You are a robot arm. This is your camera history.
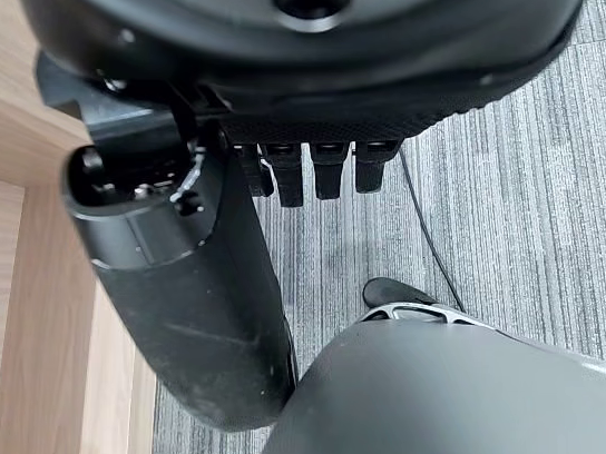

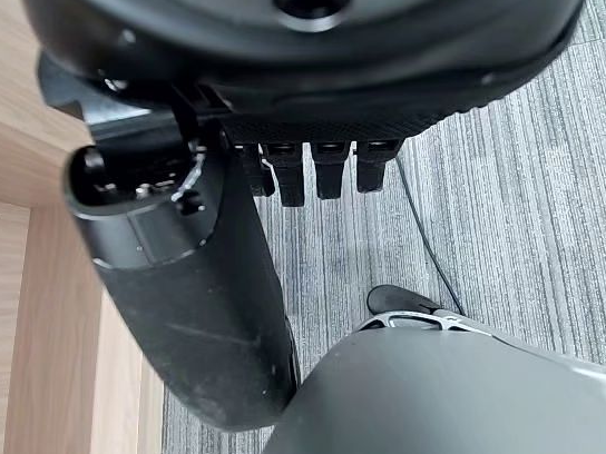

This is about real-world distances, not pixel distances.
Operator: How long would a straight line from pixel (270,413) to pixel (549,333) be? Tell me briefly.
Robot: Somewhere around 59.8 centimetres.
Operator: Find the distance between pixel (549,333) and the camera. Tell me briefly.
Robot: Somewhere near 53.1 centimetres.
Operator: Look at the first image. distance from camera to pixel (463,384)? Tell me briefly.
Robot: Roughly 10.3 centimetres from the viewpoint.
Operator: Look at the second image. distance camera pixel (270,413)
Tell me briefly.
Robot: Maybe 9.5 centimetres.
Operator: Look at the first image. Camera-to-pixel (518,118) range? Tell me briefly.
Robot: 59.5 centimetres or so.
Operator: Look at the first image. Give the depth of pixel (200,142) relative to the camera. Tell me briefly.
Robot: Close to 6.2 centimetres.
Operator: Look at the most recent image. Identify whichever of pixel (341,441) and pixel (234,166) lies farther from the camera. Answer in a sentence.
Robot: Pixel (341,441) is farther.
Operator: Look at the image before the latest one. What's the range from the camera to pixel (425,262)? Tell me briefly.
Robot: Around 59.1 centimetres.
